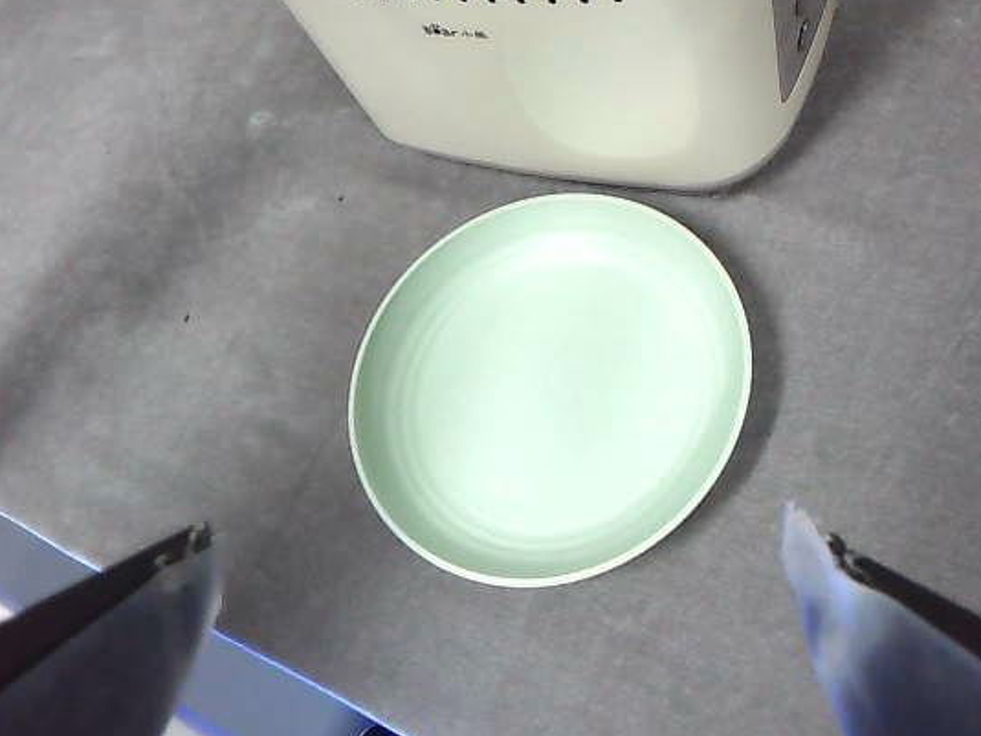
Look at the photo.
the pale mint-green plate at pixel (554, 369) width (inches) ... 7.8
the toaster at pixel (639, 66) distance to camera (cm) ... 33.2
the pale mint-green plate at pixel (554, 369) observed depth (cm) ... 40.8
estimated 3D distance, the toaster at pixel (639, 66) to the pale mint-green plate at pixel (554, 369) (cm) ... 14.5
